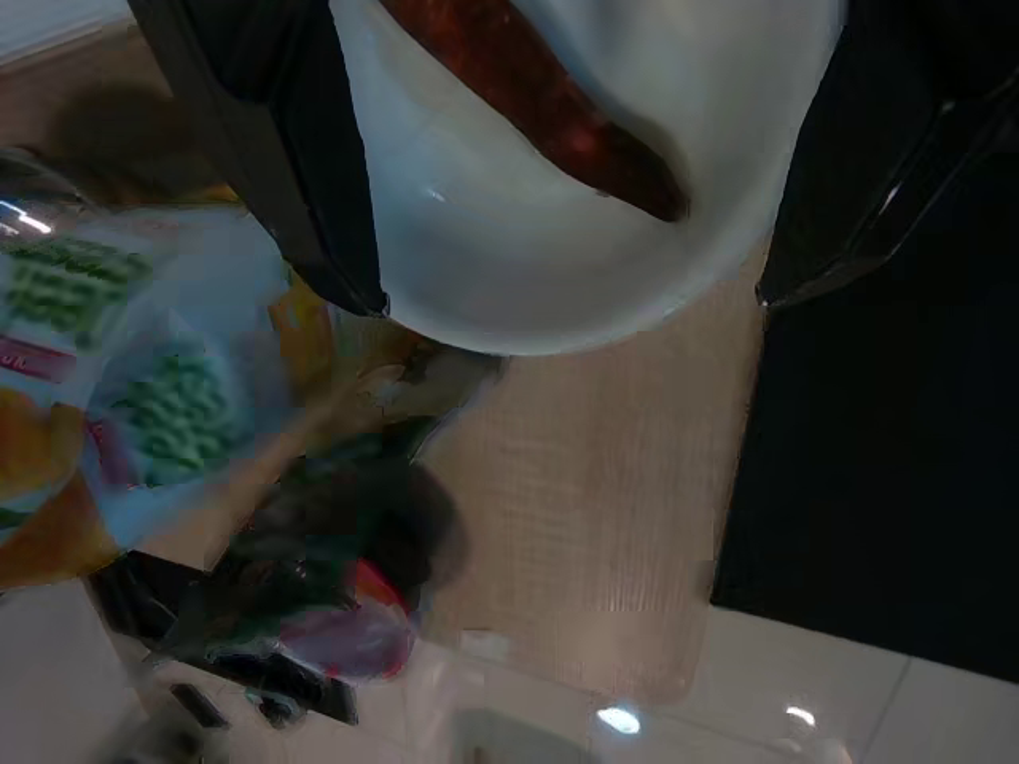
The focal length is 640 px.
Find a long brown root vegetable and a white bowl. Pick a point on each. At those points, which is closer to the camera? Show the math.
Long brown root vegetable: pixel (483, 40), depth: about 18.6 cm
White bowl: pixel (507, 258), depth: about 21.7 cm
Compare the depths: 18.6 < 21.7
Answer: long brown root vegetable
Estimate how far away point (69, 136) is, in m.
0.29
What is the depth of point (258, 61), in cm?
6.2
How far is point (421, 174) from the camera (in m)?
0.22
